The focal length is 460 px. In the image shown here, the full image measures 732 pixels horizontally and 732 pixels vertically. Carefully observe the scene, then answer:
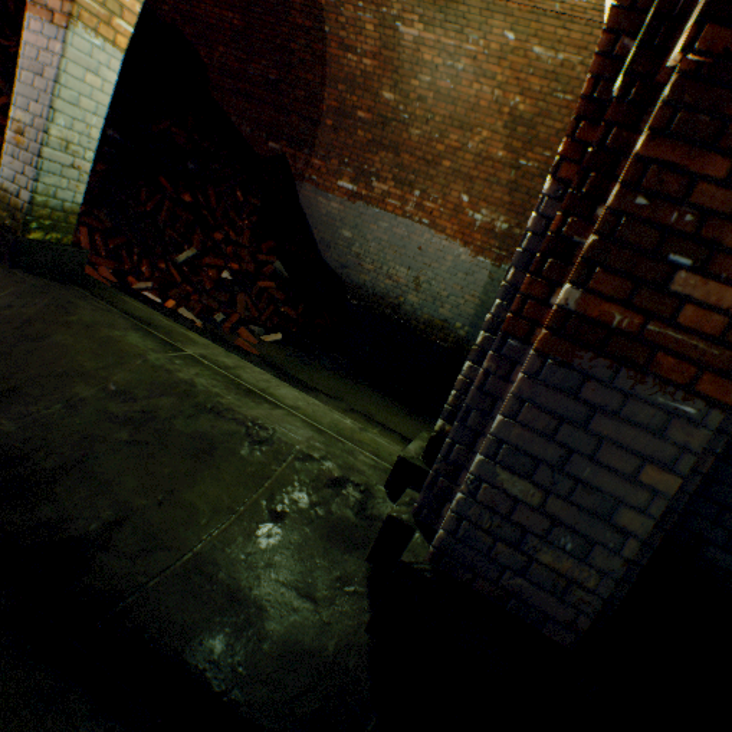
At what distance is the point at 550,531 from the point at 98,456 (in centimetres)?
221

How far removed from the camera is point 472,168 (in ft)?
23.1

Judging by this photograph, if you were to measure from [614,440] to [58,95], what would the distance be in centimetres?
433

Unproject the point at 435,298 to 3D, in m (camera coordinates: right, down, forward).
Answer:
(1.14, -1.11, 7.58)

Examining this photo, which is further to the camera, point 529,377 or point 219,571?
point 219,571

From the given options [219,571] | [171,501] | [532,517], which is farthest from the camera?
[171,501]

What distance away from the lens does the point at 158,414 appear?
9.06 feet

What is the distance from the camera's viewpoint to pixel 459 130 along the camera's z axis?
6.86m

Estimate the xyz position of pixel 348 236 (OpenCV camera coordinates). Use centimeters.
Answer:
(-30, -225, 800)

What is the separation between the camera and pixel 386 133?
7402 millimetres

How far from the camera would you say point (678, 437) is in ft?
5.36

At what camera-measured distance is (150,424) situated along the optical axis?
2.69 meters

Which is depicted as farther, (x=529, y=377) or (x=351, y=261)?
(x=351, y=261)

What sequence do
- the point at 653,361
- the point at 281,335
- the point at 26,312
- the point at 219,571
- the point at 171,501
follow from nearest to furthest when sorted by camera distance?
the point at 653,361, the point at 219,571, the point at 171,501, the point at 26,312, the point at 281,335

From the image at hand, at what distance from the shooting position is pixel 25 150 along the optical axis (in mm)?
3584

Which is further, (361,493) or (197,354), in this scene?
(197,354)

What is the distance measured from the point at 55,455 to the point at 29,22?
335cm

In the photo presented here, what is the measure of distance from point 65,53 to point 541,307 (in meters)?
3.84

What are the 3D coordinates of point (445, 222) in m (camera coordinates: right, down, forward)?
(1.27, -2.31, 7.38)

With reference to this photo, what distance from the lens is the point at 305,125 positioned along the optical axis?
7968 mm

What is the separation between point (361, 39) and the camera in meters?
6.72

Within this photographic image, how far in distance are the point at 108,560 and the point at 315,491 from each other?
40.2 inches

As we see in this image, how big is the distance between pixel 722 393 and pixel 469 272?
19.7ft
